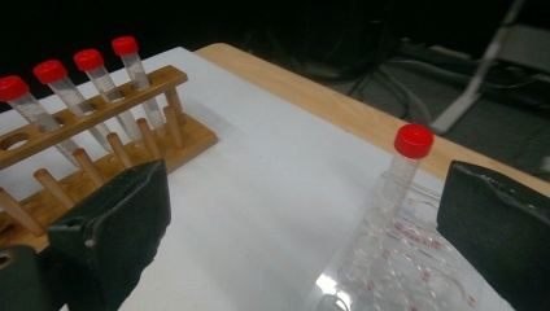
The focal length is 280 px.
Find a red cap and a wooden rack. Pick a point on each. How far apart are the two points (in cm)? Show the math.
Red cap: at (413, 141), depth ≈ 16.5 cm
Wooden rack: at (27, 215), depth ≈ 23.7 cm
Offset in the image plane ≈ 29.6 cm
Depth offset = 23.7 − 16.5 = 7.2 cm
Total distance = √(offset in the image plane² + depth offset²) = √(29.6² + 7.2²) = 30.5 cm
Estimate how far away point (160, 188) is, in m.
0.080
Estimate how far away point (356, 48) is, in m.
1.476
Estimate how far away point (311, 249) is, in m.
0.253
